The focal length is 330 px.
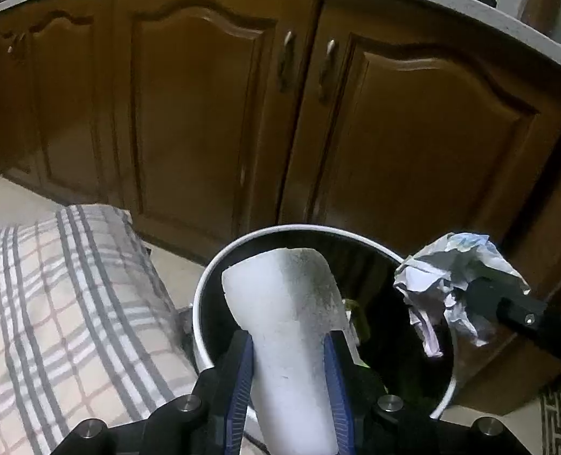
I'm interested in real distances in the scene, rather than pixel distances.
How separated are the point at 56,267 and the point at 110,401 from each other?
139 millimetres

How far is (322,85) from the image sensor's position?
1.546 ft

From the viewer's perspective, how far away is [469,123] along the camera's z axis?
0.41 m

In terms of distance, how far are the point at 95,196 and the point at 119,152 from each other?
0.753 feet

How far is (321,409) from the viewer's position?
0.10 metres

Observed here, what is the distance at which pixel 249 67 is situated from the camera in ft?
1.65

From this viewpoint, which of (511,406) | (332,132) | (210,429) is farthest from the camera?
(511,406)

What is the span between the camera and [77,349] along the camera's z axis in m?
0.20

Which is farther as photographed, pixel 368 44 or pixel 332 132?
pixel 332 132

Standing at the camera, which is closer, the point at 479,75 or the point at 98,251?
the point at 98,251

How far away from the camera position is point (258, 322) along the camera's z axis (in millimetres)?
117

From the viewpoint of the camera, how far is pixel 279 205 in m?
0.64

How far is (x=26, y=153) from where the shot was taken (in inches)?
37.78

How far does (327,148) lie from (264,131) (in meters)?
0.11

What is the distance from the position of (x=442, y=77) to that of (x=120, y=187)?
775mm

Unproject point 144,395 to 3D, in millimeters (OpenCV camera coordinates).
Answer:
(-86, 103, 178)

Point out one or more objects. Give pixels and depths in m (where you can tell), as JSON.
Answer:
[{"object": "round white bin", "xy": [226, 260]}, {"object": "white foam block", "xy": [290, 319], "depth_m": 0.115}, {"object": "paper wad", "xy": [452, 276]}, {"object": "patterned rug", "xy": [554, 432]}]

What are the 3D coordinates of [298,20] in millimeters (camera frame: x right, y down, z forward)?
(24, -307, 429)
